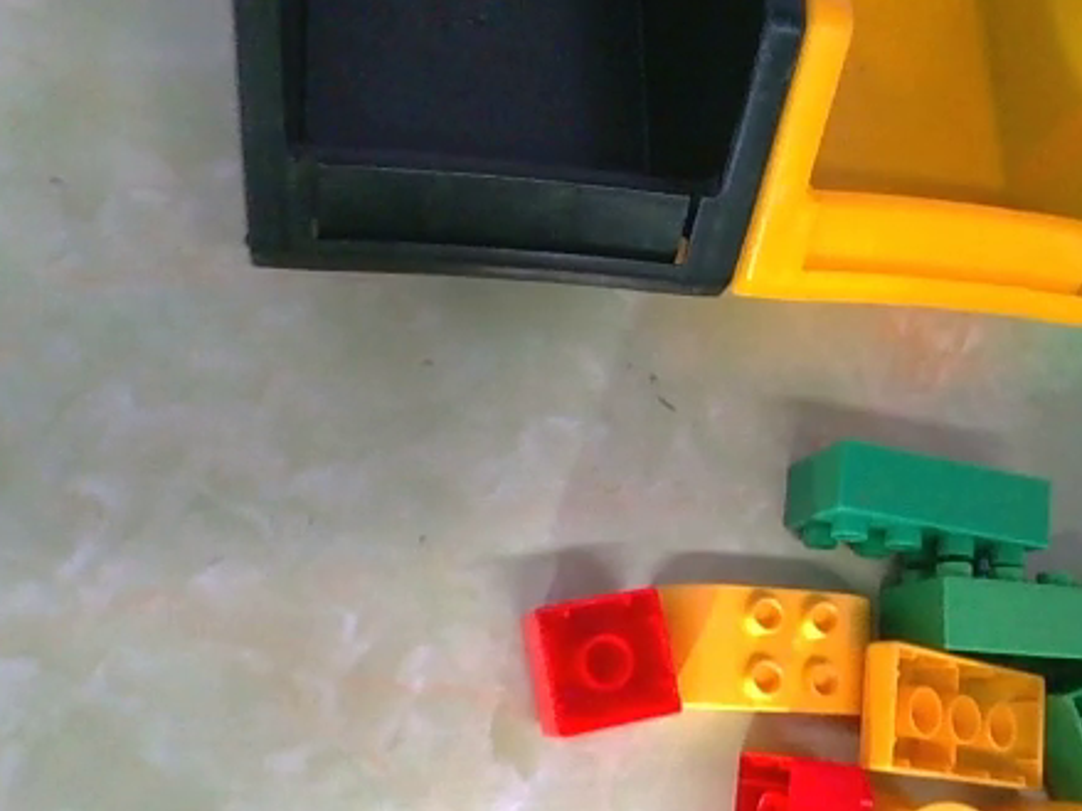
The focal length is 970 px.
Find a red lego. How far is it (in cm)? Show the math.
Position in the image: (600, 661)
Edge pixels: (533, 676), (668, 649)
Size in pixels = √((668 − 533)² + (676 − 649)²) = 138 px
Actual size ≈ 3.4 cm
Distance from the camera = focal length × actual size ÷ size in pixels = 970 × 3.4 ÷ 138 = 23.9 cm
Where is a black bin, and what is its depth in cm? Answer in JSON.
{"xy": [558, 114], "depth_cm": 27.7}
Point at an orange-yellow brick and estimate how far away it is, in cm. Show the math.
Position in the image: (755, 649)
Edge pixels: (671, 644), (863, 653)
Size in pixels = √((863 − 671)² + (653 − 644)²) = 192 px
Actual size ≈ 5.2 cm
Distance from the camera = focal length × actual size ÷ size in pixels = 970 × 5.2 ÷ 192 = 26.3 cm
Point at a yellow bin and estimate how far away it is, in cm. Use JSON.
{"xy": [1006, 122], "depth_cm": 30.9}
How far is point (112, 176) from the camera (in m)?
0.249
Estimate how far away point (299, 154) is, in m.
0.212
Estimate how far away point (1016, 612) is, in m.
0.254
